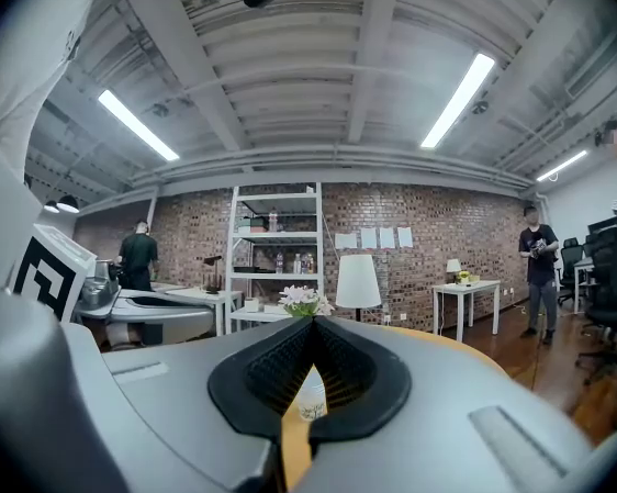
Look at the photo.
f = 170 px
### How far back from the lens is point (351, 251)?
roughly 216.3 cm

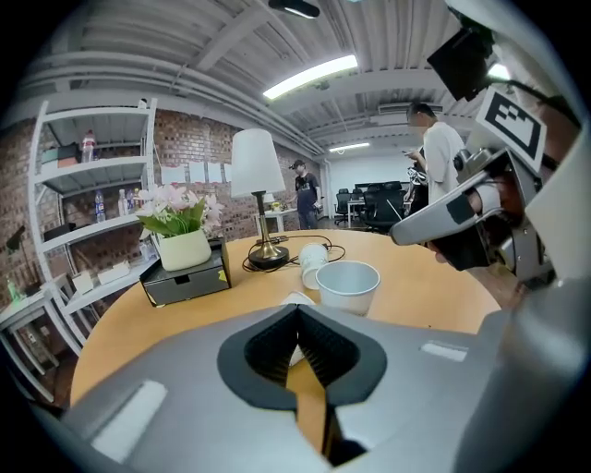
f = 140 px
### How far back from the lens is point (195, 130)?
roughly 137.1 cm

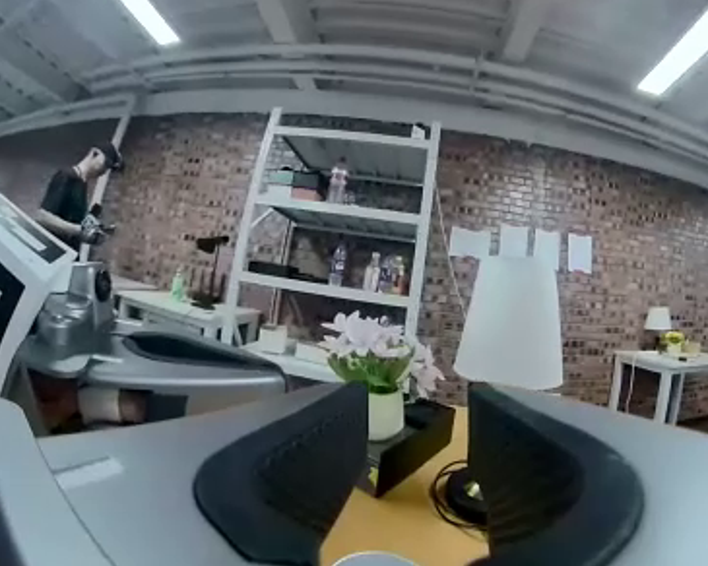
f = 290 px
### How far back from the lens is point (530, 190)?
roughly 183.5 cm

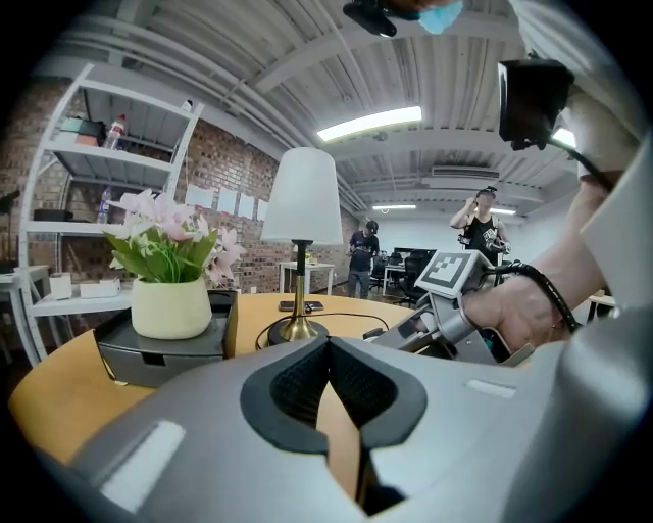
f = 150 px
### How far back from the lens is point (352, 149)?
roughly 222.2 cm

